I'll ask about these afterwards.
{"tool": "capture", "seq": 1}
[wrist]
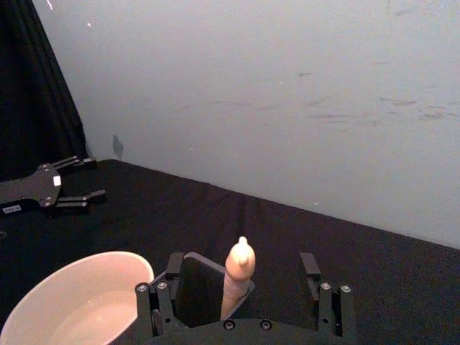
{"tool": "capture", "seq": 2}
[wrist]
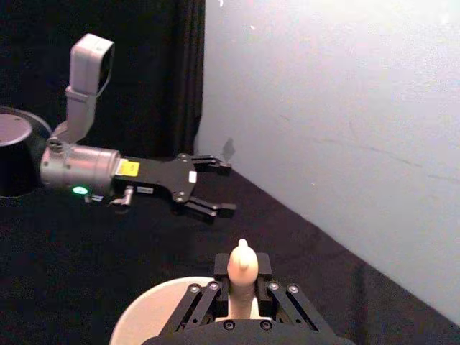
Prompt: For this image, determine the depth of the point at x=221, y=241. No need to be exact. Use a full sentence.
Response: From where the picture was taken, the point at x=221, y=241 is about 47 centimetres away.

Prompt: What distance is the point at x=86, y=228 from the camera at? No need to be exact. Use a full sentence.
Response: The distance between the lens and the point at x=86, y=228 is 47 centimetres.

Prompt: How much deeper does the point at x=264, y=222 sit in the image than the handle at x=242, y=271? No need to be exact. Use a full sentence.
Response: The camera's distance to the point at x=264, y=222 is greater than its distance to the handle at x=242, y=271 by 40 centimetres.

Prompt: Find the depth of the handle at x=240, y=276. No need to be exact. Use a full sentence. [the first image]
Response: Along the camera's viewing axis, the handle at x=240, y=276 is 16 centimetres out.

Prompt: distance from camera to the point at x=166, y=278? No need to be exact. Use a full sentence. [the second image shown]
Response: The z-distance from the camera to the point at x=166, y=278 is 38 centimetres.

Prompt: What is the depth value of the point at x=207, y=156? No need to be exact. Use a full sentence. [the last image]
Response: Looking through the camera, the point at x=207, y=156 is about 40 centimetres away.

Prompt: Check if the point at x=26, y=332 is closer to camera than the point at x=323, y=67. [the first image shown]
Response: Yep.

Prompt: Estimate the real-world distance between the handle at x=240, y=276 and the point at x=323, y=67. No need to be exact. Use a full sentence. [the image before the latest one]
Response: Going straight from the handle at x=240, y=276 to the point at x=323, y=67 covers 32 centimetres.

